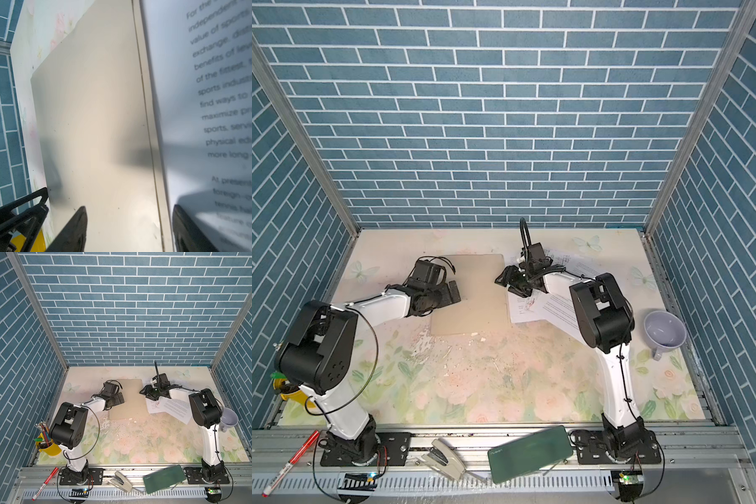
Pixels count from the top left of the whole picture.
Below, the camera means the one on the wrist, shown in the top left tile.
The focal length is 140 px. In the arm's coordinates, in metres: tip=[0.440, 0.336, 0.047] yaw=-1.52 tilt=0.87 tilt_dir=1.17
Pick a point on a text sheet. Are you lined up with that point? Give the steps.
Text sheet: pixel (249, 109)
Going straight down, the gripper lands at: (145, 199)
Error right in the image ≈ 0.056 m
Error up in the image ≈ 0.063 m
Image right, in the arm's axes = (cos(yaw), sin(yaw)) = (cos(-1.52), sin(-1.52)) = (0.051, -0.999)
Image up, in the arm's axes = (-sin(yaw), cos(yaw)) = (0.999, 0.051)
Move = error right * image right + error up * image up = 0.056 * (0.051, -0.999) + 0.063 * (0.999, 0.051) = (0.066, -0.053) m
Goal = tip + move = (0.440, 0.336) + (0.066, -0.053) = (0.506, 0.283) m
Length of the move = sqrt(0.066^2 + (-0.053)^2) = 0.085 m
Lined up (within 0.02 m)? 0.085 >= 0.02, so no
